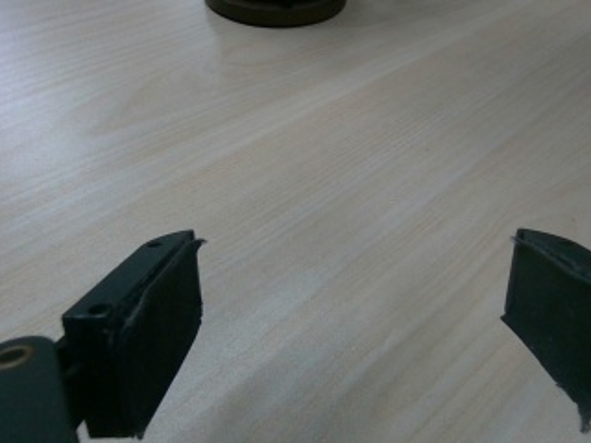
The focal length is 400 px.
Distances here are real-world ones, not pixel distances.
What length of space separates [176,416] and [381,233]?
93mm

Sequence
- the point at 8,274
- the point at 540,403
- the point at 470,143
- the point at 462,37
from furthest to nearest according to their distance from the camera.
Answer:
the point at 462,37, the point at 470,143, the point at 8,274, the point at 540,403

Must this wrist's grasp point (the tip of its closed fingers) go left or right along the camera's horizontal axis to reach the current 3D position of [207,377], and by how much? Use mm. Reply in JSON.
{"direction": "left", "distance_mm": 43}

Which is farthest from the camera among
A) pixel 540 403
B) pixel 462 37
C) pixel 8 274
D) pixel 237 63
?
pixel 462 37

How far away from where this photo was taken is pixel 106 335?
6.3 centimetres

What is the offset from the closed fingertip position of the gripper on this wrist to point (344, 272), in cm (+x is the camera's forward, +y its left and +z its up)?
(3.1, 0.0, -1.1)

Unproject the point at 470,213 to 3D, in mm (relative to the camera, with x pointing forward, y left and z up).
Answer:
(164, -73, 3)

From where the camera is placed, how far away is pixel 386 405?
4.45 inches

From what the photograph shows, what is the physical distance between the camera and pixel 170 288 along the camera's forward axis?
0.264 feet

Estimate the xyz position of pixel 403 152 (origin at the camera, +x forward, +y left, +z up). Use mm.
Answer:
(189, -52, 33)

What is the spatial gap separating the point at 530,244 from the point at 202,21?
0.258 m

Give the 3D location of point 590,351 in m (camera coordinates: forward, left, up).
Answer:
(0.067, -0.052, -0.023)

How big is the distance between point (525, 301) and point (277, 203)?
0.102 metres

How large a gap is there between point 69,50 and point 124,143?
0.097 meters

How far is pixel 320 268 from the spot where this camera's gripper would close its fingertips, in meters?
0.034

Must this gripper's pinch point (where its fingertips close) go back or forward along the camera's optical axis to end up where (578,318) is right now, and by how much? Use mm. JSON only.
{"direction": "back", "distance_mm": 43}

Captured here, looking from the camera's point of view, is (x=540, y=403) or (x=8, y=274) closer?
(x=540, y=403)

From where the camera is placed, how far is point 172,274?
0.081 metres

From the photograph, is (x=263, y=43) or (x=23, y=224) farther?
(x=263, y=43)

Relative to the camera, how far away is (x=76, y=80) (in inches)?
8.59

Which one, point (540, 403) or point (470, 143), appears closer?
point (540, 403)

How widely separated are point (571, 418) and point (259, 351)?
9.4 centimetres

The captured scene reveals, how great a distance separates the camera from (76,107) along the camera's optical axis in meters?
0.202

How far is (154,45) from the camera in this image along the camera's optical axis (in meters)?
0.246

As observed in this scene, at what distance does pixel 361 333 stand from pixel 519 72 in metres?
0.215

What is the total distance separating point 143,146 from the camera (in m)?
0.185

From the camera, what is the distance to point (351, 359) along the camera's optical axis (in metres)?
0.122
